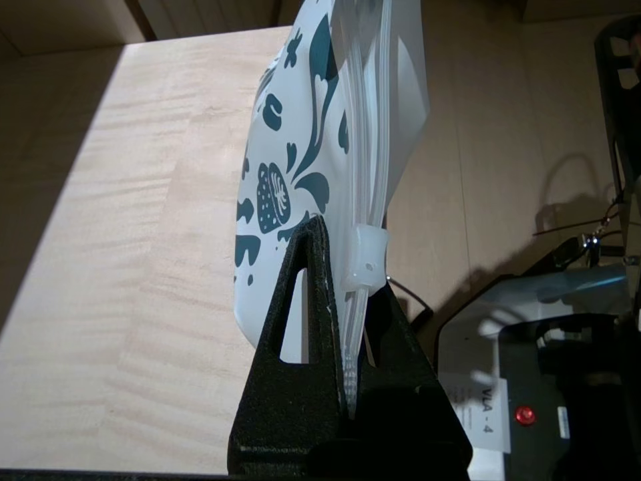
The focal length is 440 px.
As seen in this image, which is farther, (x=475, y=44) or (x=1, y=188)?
(x=475, y=44)

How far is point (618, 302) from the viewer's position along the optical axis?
0.702 m

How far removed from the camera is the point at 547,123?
121.5cm

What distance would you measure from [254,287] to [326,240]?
0.057 m

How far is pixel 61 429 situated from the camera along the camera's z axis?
204 mm

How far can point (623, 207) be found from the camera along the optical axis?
46.1cm

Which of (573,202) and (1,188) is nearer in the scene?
(1,188)

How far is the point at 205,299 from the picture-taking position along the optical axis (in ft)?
0.751

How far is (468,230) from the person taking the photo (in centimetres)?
108.6

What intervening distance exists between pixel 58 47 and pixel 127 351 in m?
0.297

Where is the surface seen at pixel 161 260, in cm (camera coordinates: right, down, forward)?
(-9.2, 1.2, 24.4)

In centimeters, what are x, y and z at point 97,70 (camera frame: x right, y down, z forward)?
(-18.4, -14.0, 34.3)

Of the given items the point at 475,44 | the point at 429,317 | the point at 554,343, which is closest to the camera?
the point at 554,343

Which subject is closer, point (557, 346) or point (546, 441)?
point (546, 441)

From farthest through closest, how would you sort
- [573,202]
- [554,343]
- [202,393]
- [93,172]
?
[573,202]
[554,343]
[93,172]
[202,393]

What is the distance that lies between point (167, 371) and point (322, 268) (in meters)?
0.147

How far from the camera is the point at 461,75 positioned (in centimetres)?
132.7

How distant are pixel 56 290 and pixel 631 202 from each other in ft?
1.640

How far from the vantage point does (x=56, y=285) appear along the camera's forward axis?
0.246 m

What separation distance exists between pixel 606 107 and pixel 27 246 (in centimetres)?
57.2

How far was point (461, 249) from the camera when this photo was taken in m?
1.065

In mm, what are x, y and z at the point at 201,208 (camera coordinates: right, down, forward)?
(-73, -19, 259)

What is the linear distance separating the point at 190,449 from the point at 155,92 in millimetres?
251
